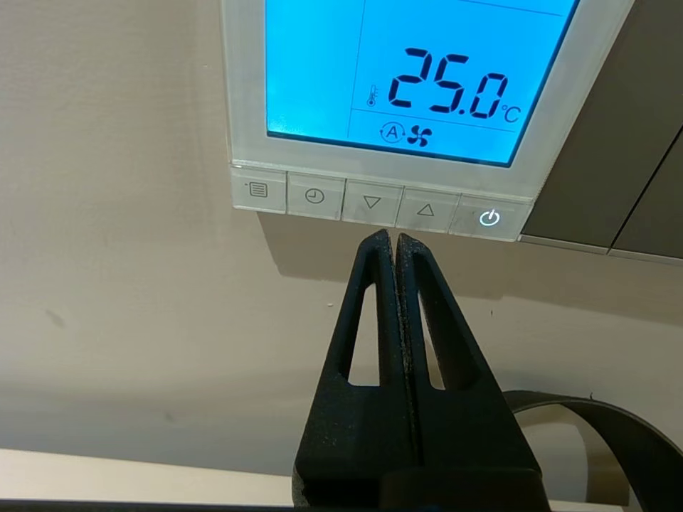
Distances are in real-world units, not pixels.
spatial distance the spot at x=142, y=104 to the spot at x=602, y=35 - 4.6 inches
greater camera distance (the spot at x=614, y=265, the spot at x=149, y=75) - The spot at x=614, y=265
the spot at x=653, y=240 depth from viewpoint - 5.3 inches
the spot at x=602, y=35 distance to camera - 3.8 inches
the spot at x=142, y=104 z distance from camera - 5.3 inches
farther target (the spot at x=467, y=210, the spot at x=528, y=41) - The spot at x=467, y=210
